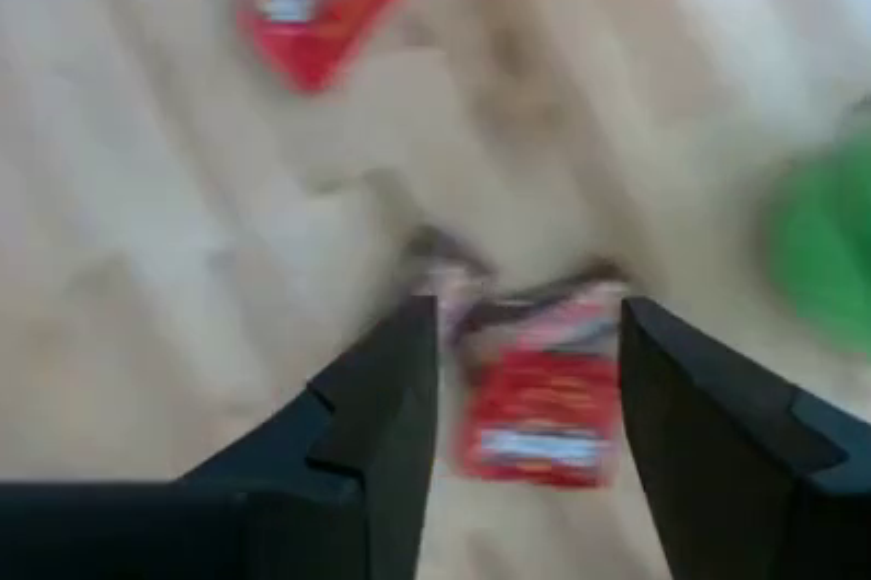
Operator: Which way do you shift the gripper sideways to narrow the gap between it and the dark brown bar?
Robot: left
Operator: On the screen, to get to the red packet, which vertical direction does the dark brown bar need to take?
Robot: down
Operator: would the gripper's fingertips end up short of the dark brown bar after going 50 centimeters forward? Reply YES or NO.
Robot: NO.
